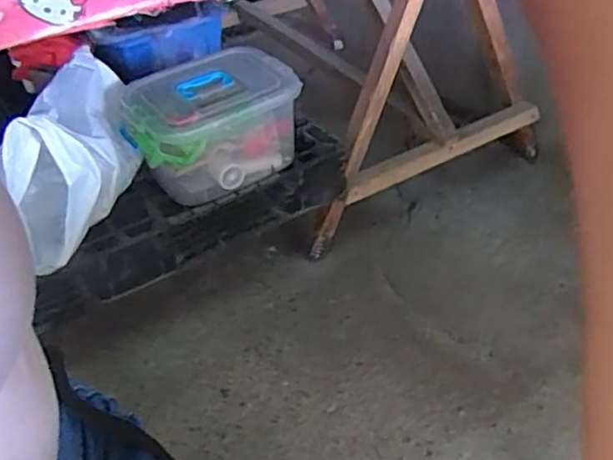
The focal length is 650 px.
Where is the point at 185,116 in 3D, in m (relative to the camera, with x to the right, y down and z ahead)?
(-0.234, -0.219, 1.252)

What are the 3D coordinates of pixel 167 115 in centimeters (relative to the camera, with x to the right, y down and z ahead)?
(-26.9, -22.1, 126.0)

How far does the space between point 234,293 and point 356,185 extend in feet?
1.323

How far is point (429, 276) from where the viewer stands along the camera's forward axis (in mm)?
1667

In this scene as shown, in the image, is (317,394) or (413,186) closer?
(317,394)

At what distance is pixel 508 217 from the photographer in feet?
6.133

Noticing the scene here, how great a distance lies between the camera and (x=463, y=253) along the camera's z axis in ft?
5.773

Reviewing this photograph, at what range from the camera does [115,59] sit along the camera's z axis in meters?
1.645

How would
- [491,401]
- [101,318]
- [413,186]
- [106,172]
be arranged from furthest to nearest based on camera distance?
1. [413,186]
2. [101,318]
3. [491,401]
4. [106,172]

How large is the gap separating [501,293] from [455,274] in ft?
0.402

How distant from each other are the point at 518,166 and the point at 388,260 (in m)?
0.614

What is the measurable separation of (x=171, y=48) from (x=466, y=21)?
93.7 cm

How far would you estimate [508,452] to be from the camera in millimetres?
1282

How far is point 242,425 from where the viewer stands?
4.335 ft

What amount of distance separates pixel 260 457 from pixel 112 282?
45.1 cm

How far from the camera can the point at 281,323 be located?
154.6cm

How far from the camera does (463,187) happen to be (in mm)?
1952

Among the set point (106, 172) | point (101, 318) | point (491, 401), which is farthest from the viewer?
point (101, 318)

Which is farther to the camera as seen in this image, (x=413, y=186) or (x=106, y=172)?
(x=413, y=186)

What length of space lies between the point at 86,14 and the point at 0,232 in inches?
29.54

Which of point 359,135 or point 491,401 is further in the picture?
point 359,135

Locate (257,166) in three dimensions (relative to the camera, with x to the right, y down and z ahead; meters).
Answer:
(-0.105, -0.136, 1.385)

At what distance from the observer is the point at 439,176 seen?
1971mm
